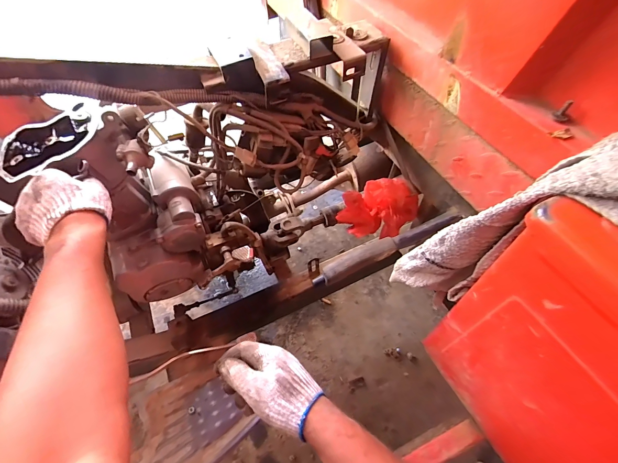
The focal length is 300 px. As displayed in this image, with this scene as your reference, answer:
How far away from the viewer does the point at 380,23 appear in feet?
1.788

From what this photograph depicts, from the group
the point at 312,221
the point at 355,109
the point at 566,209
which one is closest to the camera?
the point at 566,209

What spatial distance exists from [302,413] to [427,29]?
1.855 ft

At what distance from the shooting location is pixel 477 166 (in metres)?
0.458

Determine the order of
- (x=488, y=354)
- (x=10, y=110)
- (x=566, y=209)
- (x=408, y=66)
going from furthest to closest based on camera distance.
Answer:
(x=10, y=110), (x=408, y=66), (x=488, y=354), (x=566, y=209)

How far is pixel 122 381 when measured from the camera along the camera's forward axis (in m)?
0.267

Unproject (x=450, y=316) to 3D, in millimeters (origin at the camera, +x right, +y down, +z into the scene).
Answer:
(176, 106, 371)

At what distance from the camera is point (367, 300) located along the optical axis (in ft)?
3.322

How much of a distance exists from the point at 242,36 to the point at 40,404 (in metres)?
1.167

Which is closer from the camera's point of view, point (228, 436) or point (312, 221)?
point (228, 436)

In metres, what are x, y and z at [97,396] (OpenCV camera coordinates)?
(-0.169, 0.132, 0.239)

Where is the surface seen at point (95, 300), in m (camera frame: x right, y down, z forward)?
(-0.214, 0.069, 0.300)

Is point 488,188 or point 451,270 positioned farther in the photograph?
point 488,188

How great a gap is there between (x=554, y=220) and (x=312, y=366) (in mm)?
822

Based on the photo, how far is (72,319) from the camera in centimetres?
27.2

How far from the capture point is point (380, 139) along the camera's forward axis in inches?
26.43

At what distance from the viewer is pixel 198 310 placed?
0.965 m

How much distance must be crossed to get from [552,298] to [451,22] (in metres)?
0.401

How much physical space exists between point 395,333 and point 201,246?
27.10 inches

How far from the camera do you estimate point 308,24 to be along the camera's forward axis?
46.6cm

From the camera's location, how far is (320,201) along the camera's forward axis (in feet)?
4.153

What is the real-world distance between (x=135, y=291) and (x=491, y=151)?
624 millimetres
